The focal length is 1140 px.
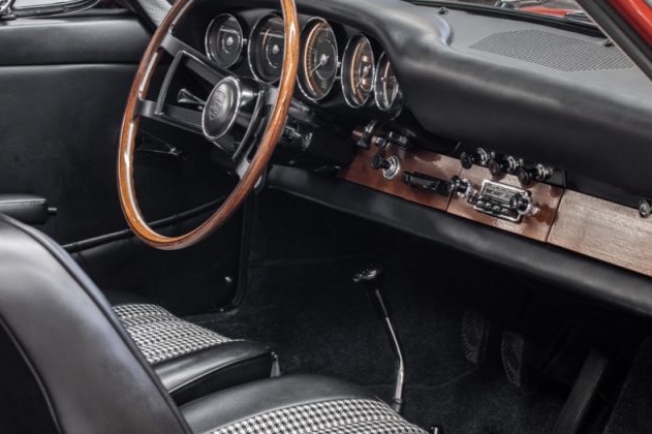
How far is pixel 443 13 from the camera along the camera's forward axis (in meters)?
2.48

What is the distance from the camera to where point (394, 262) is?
9.56 ft

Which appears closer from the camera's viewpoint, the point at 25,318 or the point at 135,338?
the point at 25,318

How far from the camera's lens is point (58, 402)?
115 centimetres

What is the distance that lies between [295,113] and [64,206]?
660mm

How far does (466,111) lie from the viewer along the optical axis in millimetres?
2162

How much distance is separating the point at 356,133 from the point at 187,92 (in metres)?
0.39

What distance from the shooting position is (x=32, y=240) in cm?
118

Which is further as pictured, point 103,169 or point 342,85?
point 103,169

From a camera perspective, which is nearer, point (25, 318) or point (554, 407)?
point (25, 318)

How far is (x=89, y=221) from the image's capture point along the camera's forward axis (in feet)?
9.27

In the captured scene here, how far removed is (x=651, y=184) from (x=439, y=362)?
1112 millimetres

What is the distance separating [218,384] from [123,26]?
1.07 metres

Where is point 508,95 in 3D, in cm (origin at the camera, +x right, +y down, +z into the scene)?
(33, -22, 205)

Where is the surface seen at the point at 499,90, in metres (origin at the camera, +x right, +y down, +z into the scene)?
(0.32, -0.23, 2.07)

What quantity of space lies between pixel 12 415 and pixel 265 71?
4.96 feet

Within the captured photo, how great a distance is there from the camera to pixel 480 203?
2260 millimetres

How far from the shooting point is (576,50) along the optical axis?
6.96 feet

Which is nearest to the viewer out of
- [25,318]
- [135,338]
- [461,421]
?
[25,318]

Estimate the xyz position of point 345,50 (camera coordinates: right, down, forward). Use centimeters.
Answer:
(4, -35, 242)

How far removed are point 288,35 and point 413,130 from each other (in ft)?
1.40

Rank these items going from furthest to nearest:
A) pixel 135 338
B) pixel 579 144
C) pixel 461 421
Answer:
pixel 461 421 → pixel 135 338 → pixel 579 144

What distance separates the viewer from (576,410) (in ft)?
8.11
